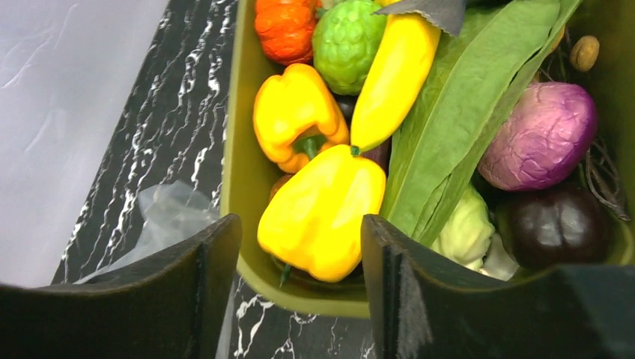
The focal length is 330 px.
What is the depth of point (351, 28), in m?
0.236
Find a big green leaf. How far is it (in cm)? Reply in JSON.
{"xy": [463, 112], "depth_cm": 18.8}
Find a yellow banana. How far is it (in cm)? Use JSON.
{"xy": [393, 72], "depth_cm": 20.1}
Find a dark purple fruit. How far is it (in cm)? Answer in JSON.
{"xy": [558, 224], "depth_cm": 20.2}
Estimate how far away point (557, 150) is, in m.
0.188
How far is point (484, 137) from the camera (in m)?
0.201
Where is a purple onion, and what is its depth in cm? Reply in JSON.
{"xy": [543, 134], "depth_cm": 19.0}
